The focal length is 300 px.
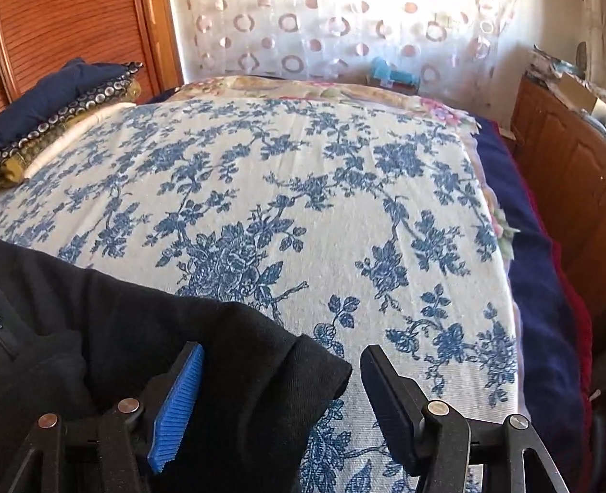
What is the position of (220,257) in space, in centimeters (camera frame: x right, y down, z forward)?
(-4.9, 0.6, 17.2)

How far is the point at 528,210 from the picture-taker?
63.8 cm

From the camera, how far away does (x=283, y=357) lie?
10.6cm

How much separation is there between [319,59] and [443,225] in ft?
6.533

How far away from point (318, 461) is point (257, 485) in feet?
0.096

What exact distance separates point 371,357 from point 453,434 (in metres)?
0.044

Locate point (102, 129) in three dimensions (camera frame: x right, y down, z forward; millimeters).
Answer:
(-304, -189, 355)

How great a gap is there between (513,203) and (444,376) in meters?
0.759

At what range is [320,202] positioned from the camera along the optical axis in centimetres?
20.7

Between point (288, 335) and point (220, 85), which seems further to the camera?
point (220, 85)

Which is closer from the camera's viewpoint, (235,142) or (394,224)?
(394,224)

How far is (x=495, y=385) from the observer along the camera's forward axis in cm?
11.3

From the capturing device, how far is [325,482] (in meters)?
0.090

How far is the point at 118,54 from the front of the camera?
85.7 cm

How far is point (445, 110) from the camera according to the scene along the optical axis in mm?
1099

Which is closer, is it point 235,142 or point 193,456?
point 193,456

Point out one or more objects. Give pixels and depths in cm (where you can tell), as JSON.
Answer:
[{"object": "bed", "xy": [338, 192], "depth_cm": 21.5}, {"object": "wooden wardrobe", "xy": [49, 15]}]

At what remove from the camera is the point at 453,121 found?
1.021 meters
